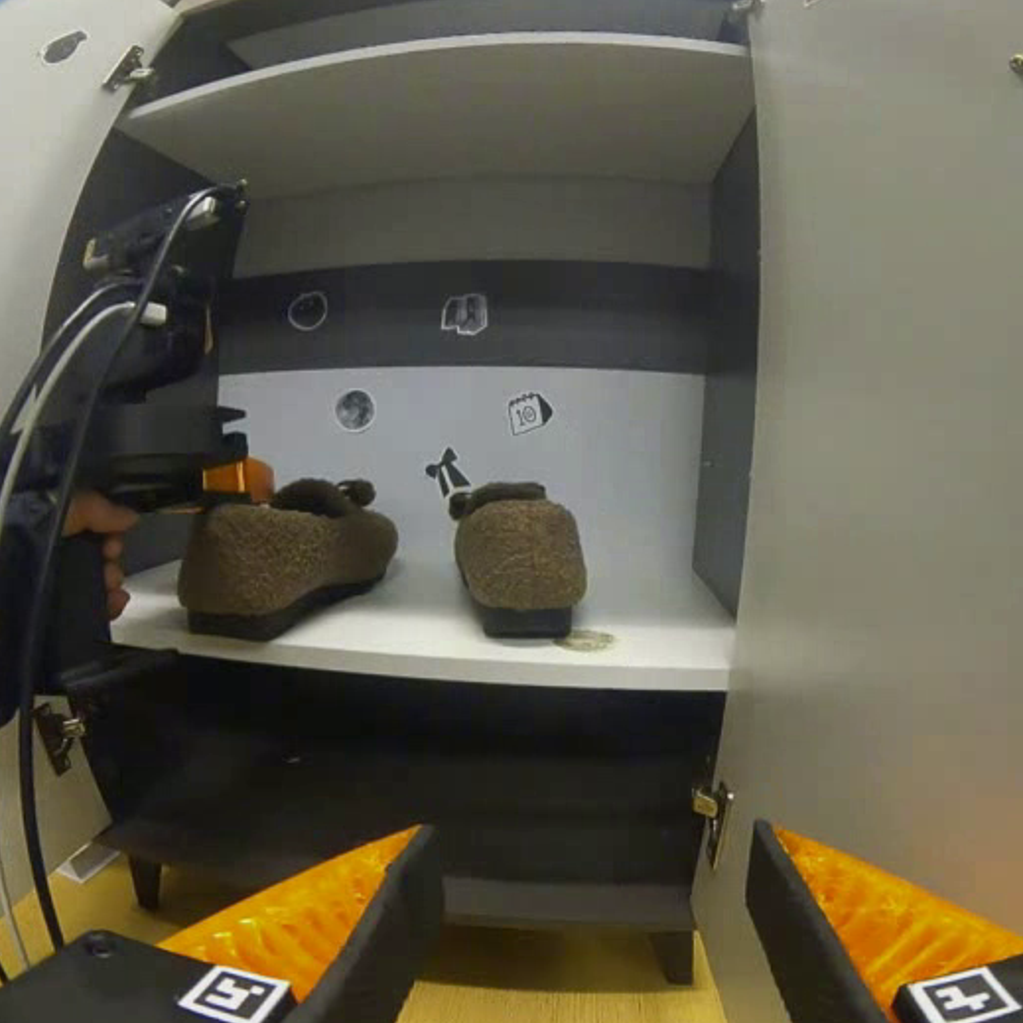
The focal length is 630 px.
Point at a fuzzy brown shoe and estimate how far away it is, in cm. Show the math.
Location: (523, 564)
Edges: (459, 568), (583, 553)
Apparent span = sqrt((583 - 459)^2 + (568 - 553)^2) = 125 px
True span: about 7.5 cm
Distance = focal length * true span / apparent span = 630 * 7.5 / 125 = 37.8 cm
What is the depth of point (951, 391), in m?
0.137
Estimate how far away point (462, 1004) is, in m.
0.355
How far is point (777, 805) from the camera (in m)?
0.243
